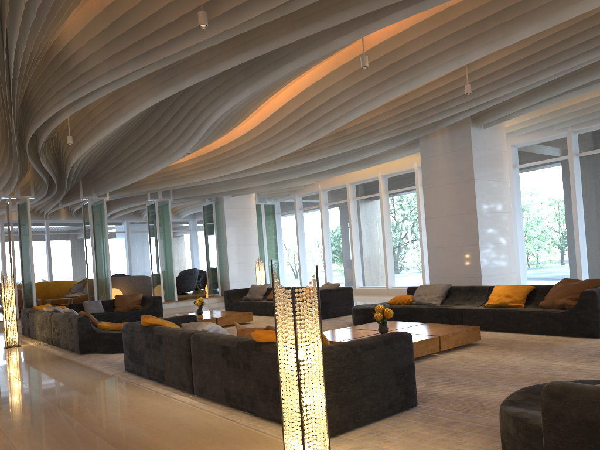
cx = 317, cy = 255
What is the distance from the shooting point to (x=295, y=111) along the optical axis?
9.52m

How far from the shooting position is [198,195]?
17.5m

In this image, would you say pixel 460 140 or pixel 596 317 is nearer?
pixel 596 317

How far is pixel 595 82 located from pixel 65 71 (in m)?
7.62

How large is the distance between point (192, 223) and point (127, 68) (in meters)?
19.0

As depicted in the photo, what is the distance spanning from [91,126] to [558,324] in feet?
25.6

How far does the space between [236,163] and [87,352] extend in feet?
20.5

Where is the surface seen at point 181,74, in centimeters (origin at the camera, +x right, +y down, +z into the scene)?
(-174, -231, 663)

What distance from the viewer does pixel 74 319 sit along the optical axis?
784cm

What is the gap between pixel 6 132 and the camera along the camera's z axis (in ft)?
34.5

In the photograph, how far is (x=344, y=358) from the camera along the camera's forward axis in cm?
345

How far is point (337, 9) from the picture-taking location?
5.11 metres

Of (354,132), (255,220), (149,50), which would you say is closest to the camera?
(149,50)

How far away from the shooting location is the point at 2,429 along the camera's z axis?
4162mm

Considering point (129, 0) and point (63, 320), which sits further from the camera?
point (63, 320)

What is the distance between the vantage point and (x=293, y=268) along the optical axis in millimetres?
19003

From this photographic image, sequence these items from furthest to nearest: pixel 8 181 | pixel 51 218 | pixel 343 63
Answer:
pixel 51 218, pixel 8 181, pixel 343 63

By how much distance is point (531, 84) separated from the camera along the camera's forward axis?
7.77 meters

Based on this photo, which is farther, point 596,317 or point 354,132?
point 354,132

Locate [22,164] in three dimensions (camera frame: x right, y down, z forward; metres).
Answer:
(-7.09, -2.18, 12.47)

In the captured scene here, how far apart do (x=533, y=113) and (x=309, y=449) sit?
10234 mm

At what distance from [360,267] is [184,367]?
11732mm

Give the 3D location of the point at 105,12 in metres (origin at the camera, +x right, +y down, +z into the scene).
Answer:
(-2.28, -2.60, 5.58)
